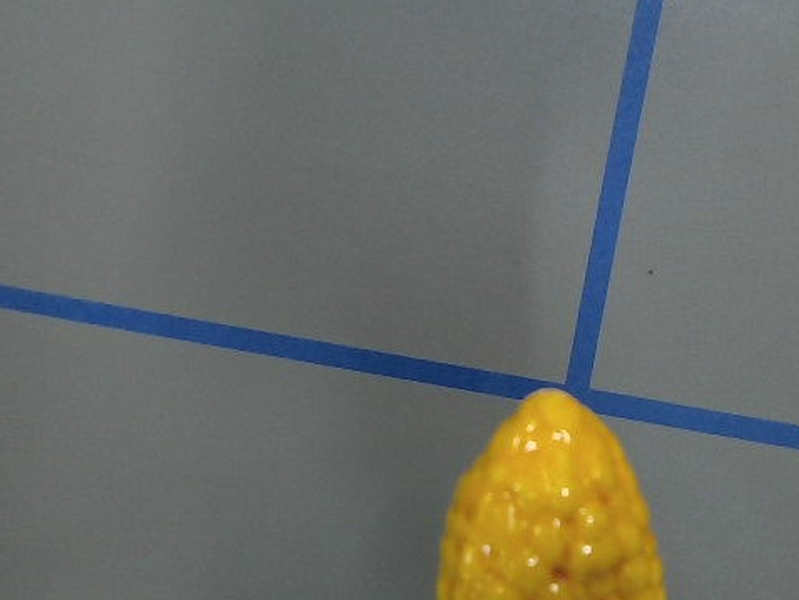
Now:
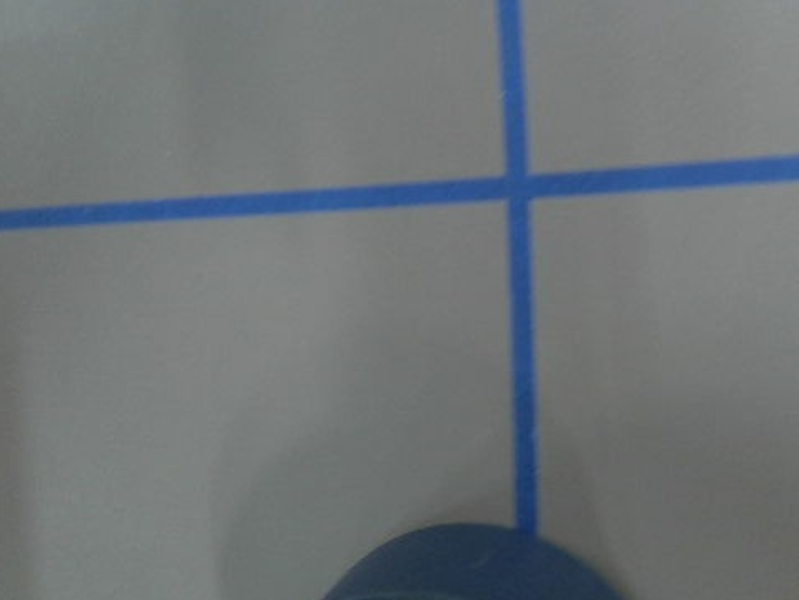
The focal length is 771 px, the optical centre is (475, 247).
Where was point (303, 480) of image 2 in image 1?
out of view
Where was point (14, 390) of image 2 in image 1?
out of view
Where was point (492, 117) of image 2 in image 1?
out of view
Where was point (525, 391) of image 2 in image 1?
out of view
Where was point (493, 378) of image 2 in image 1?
out of view
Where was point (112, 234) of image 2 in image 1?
out of view
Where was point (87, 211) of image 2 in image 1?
out of view
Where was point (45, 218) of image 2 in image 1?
out of view
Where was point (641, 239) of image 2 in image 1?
out of view
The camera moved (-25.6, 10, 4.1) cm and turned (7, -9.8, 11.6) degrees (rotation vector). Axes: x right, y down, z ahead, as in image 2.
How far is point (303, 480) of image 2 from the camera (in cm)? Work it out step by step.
In image 1: out of view, so can't triangulate
Estimated depth ≈ 35.5 cm
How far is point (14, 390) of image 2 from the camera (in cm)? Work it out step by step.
In image 1: out of view, so can't triangulate
Estimated depth ≈ 38.7 cm
